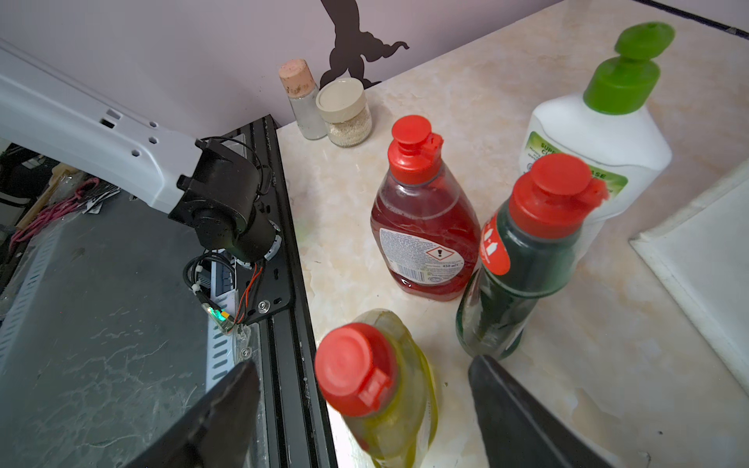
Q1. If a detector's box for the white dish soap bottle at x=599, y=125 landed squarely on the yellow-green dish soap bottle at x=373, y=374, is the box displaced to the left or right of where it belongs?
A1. left

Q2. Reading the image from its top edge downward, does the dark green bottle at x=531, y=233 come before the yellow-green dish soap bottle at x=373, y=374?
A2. yes

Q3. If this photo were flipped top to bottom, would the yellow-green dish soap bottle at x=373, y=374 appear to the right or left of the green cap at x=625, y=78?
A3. left

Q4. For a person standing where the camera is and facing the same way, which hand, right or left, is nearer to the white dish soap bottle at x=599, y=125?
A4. right

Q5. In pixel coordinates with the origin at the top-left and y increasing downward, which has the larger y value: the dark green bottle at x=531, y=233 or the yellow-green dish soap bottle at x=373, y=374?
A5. the yellow-green dish soap bottle

